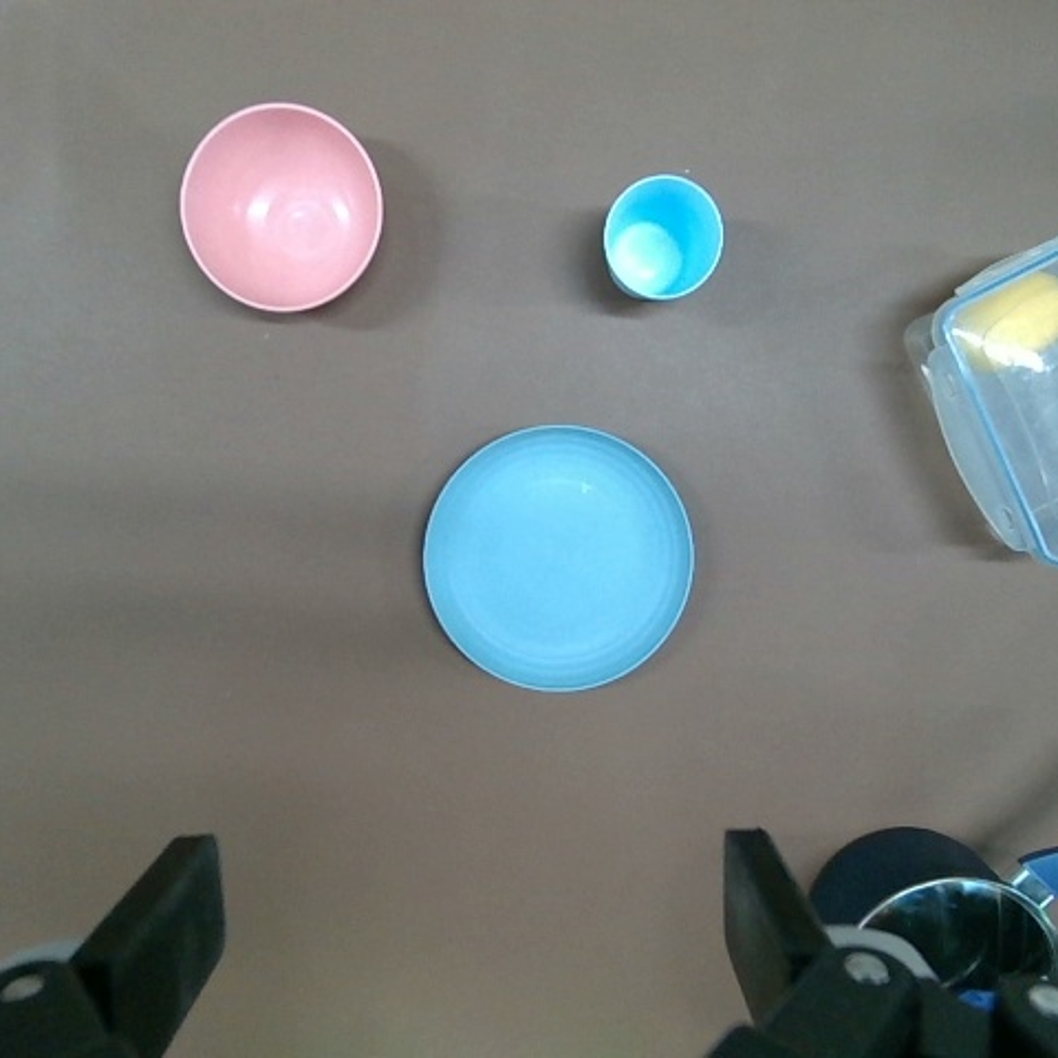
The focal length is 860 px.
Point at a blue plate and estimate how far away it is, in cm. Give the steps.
Position in the image: (558, 556)
Edges: (422, 558), (695, 558)
Span in the image = 695 - 422 = 273 px
Physical span: about 20.5 cm
Distance = focal length * physical span / span in the image = 860 * 20.5 / 273 = 64.6 cm
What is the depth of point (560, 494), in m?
0.643
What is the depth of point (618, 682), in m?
0.670
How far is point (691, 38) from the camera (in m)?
0.604
